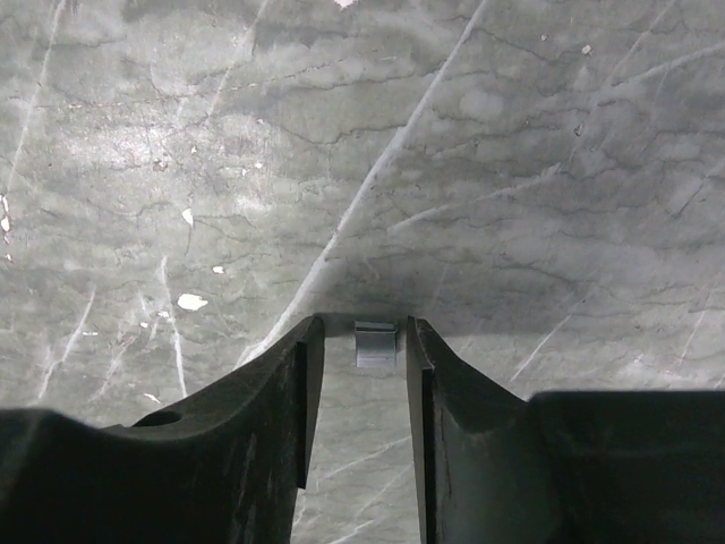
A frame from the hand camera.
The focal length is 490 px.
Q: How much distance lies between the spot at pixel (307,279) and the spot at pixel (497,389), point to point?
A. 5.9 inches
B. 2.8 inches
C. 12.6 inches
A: B
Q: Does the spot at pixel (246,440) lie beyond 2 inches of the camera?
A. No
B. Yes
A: B
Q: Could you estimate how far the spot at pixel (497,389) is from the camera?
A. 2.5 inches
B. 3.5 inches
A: B
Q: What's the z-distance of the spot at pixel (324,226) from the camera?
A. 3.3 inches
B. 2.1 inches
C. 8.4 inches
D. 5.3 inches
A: D
